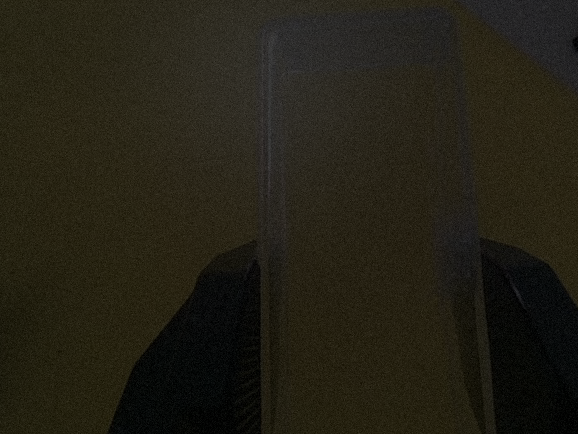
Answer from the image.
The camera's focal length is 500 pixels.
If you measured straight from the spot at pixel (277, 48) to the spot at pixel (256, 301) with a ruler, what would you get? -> 2.2 inches.
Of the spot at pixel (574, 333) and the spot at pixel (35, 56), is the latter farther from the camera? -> Yep.
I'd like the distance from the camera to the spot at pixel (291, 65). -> 4.3 inches.
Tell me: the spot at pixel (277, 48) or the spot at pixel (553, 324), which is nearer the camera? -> The spot at pixel (553, 324).
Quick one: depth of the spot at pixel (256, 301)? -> 3.0 inches.
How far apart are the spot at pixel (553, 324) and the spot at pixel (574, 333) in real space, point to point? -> 0.1 inches.
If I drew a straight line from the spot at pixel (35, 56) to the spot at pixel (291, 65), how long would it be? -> 8.7 inches.
